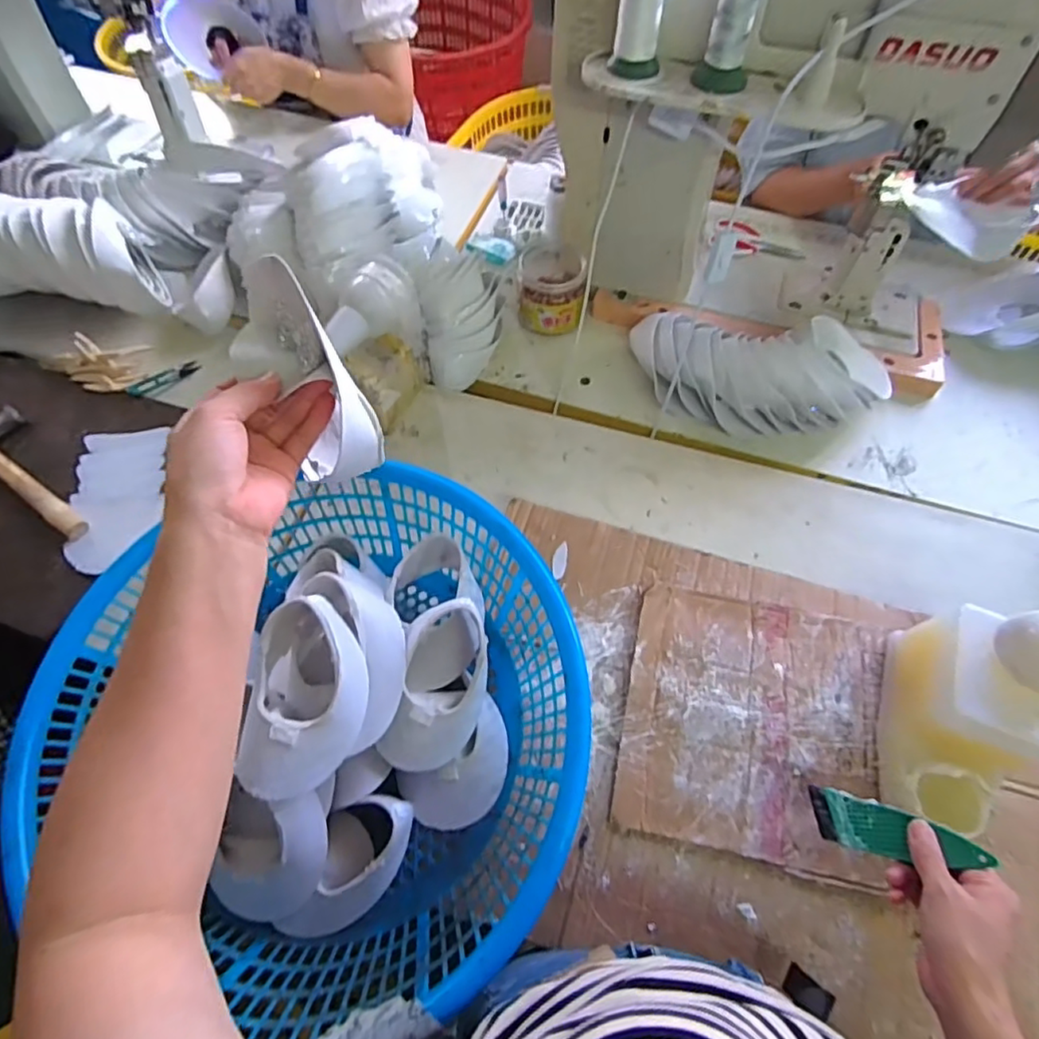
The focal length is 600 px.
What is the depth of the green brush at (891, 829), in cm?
49.5
